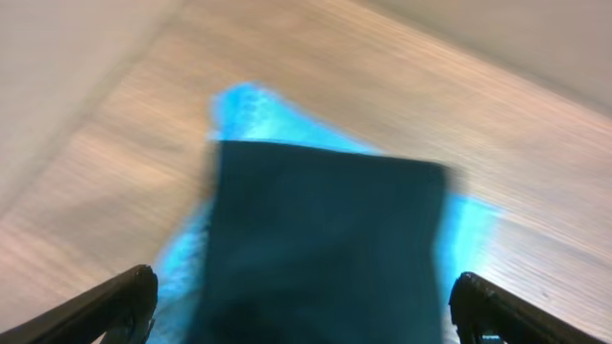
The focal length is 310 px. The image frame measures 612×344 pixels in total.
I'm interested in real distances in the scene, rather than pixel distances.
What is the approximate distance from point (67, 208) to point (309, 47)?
0.919 feet

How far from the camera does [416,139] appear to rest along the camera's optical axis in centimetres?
31.4

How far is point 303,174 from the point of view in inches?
10.87

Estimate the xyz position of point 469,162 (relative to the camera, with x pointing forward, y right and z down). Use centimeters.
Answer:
(31.1, 16.4, -0.9)

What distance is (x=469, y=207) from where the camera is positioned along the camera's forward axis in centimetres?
29.5

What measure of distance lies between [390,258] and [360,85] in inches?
7.12

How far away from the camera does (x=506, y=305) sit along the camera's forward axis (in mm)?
71

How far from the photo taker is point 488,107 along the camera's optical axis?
33.3 centimetres

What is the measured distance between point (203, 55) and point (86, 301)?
0.308 m

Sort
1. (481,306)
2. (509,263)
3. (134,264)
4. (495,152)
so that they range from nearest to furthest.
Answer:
(481,306) < (134,264) < (509,263) < (495,152)

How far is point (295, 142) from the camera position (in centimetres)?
30.4

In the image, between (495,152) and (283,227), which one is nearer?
(283,227)

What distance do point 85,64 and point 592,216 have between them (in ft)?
1.734

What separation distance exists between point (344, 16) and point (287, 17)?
65 millimetres

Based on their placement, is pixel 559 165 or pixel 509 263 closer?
pixel 509 263

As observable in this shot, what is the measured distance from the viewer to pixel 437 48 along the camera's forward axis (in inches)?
13.92

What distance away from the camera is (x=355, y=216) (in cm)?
26.3

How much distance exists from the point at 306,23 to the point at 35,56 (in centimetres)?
28.2

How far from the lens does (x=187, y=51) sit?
1.080 feet

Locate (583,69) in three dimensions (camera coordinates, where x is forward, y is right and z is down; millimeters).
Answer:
(314, 283, -104)

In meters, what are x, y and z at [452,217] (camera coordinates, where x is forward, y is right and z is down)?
(0.291, 0.137, 0.043)

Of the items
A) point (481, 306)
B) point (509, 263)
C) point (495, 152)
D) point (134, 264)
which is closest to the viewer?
point (481, 306)

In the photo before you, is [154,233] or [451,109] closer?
[154,233]
